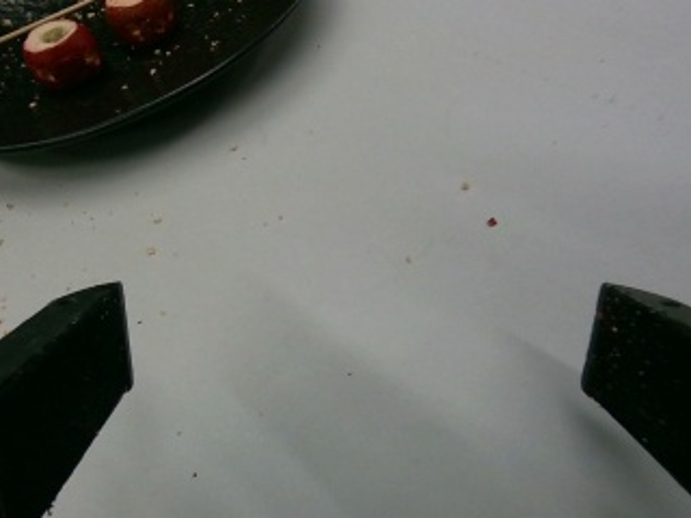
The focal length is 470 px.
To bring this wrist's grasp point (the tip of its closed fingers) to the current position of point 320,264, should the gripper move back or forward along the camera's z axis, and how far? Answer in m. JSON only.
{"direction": "forward", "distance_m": 0.026}

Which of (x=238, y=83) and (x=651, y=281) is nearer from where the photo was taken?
(x=651, y=281)

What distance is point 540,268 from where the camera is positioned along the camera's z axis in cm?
12.7

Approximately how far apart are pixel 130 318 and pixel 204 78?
8.7 cm

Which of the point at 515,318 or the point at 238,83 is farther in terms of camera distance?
the point at 238,83

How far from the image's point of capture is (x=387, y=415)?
0.364 ft

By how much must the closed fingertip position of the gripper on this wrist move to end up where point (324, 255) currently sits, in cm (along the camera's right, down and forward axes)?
(-0.7, -0.7, 2.7)

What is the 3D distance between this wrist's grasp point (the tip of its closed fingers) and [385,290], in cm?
2.0

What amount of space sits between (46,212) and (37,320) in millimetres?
128

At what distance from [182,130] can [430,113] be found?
98mm

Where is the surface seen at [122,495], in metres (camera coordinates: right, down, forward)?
(-0.054, 0.057, 0.109)

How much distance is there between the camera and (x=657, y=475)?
97mm

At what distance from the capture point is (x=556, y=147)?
0.490ft

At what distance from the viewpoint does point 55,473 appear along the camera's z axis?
0.061 metres

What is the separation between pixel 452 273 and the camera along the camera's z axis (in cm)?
13.0

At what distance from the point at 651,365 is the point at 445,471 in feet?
0.155

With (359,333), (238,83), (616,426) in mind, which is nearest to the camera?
(616,426)

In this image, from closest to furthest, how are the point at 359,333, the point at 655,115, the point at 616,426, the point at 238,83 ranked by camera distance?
the point at 616,426 → the point at 359,333 → the point at 655,115 → the point at 238,83

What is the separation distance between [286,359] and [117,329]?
5.3cm

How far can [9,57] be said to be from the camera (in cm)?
22.3

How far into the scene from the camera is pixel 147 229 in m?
0.157

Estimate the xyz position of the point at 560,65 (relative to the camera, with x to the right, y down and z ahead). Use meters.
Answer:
(0.076, -0.068, 0.171)

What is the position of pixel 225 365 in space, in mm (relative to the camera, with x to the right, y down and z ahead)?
(-32, 29, 124)

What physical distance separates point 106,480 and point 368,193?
4.25 inches

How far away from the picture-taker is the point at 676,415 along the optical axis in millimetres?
72

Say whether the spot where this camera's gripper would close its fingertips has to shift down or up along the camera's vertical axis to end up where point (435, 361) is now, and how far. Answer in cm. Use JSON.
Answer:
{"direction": "down", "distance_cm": 1.9}

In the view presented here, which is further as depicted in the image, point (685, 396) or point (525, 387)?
point (525, 387)
